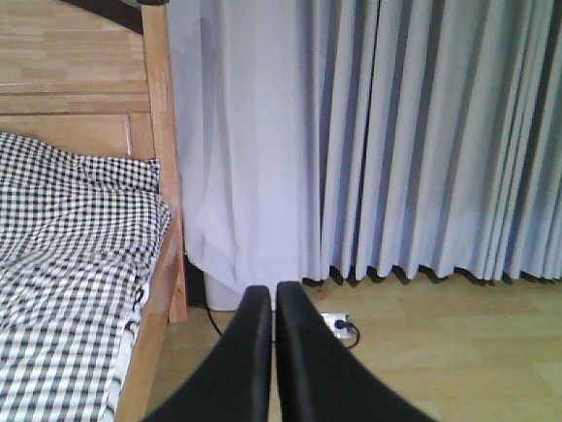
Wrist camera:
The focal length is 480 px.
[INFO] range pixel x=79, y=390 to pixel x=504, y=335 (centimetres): 143.9
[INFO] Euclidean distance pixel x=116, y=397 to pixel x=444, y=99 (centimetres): 139.5
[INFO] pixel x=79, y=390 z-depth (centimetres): 67.1
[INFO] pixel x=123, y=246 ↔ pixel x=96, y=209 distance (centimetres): 20.6
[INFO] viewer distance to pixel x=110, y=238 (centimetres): 111.5
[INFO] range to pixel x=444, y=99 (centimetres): 166.1
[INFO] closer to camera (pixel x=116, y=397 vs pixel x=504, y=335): pixel x=116, y=397
